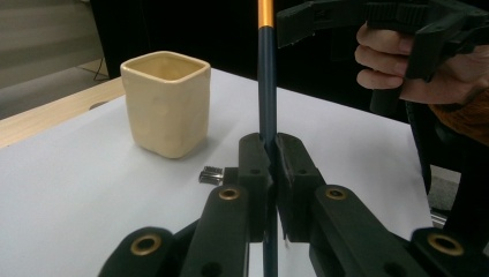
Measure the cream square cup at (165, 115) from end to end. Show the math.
Physical span ≈ 13.8 cm
Edge pixels: (165, 51), (165, 156)
Span in the image = 156 - 51 = 105 px
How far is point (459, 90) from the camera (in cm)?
23.2
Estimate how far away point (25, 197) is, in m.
0.252
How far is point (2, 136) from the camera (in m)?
0.350
